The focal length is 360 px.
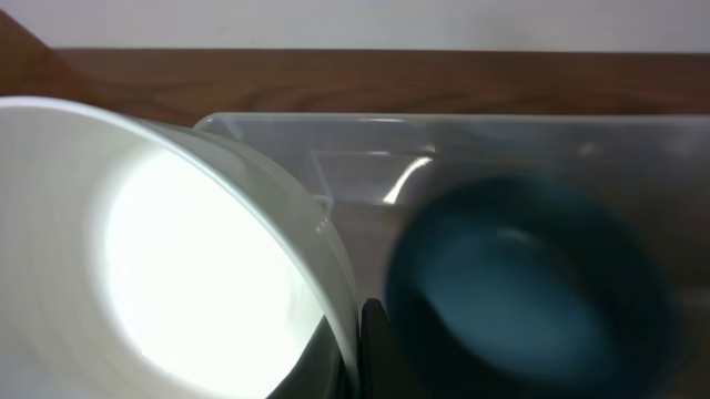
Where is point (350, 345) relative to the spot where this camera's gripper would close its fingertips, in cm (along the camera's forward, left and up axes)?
(-2.6, 0.0, 0.7)

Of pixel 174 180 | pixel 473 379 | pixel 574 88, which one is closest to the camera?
pixel 174 180

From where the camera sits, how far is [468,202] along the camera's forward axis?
276 mm

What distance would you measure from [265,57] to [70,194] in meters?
0.464

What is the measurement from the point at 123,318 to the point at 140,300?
10mm

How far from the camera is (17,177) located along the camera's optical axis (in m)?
0.104

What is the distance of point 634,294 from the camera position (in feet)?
0.760

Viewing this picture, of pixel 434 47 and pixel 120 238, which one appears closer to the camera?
pixel 120 238

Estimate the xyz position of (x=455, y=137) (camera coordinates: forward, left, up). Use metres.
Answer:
(0.266, -0.076, 0.044)

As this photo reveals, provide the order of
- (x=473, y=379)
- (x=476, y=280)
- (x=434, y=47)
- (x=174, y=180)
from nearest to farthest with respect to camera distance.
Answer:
(x=174, y=180), (x=473, y=379), (x=476, y=280), (x=434, y=47)

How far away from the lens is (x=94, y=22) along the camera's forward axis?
597 mm

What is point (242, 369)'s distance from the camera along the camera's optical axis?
126 mm

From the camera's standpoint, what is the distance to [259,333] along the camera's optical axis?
0.123 m

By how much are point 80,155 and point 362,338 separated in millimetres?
98

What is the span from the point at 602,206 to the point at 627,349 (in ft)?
0.303

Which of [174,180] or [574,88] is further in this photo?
[574,88]

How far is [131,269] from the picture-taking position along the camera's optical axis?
12.5cm

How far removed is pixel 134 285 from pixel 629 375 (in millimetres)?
276

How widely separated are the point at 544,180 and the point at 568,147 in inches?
1.29

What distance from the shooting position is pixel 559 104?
37.9cm

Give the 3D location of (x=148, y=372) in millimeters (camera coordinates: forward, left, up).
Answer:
(129, 74, -63)

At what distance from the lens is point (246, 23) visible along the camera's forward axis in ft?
1.618

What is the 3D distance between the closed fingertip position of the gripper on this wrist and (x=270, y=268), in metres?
0.037

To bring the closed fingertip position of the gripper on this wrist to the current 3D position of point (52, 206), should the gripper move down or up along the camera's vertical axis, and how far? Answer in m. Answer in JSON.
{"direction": "up", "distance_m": 0.032}

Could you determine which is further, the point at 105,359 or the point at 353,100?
the point at 353,100

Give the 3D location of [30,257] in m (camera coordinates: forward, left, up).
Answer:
(0.115, 0.103, -0.019)

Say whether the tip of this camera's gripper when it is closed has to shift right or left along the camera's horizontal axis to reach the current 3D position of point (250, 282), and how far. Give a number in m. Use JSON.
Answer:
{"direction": "left", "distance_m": 0.034}
